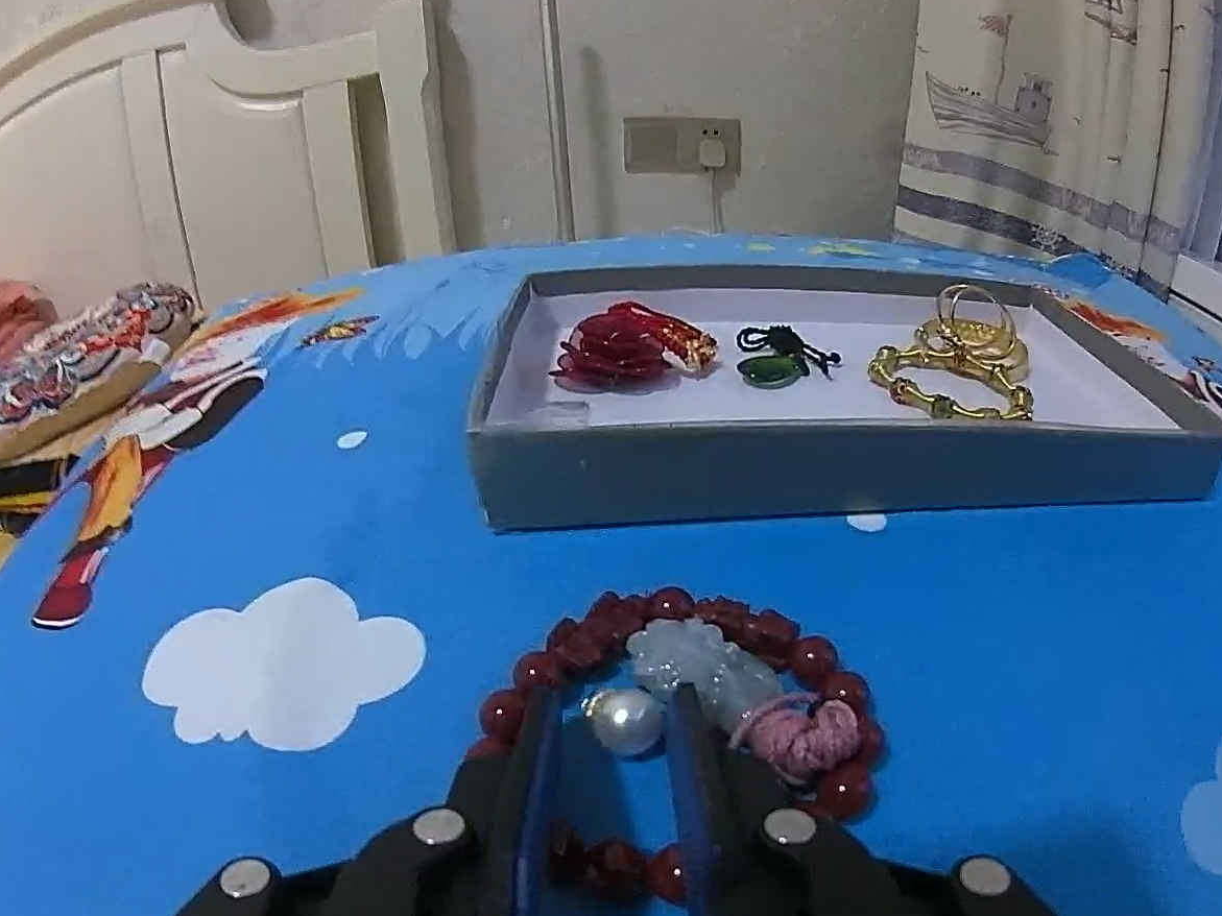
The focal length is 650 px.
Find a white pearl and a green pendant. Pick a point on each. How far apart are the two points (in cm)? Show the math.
White pearl: at (628, 720), depth ≈ 12.5 cm
Green pendant: at (772, 362), depth ≈ 25.4 cm
Offset in the image plane ≈ 12.8 cm
Depth offset = 25.4 − 12.5 = 12.9 cm
Total distance = √(offset in the image plane² + depth offset²) = √(12.8² + 12.9²) = 18.2 cm
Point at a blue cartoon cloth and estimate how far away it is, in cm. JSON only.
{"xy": [304, 509], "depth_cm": 20.3}
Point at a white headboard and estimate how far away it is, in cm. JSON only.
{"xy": [126, 166], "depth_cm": 67.0}
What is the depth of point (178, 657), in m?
0.151
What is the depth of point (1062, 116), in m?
0.488
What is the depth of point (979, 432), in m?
0.165
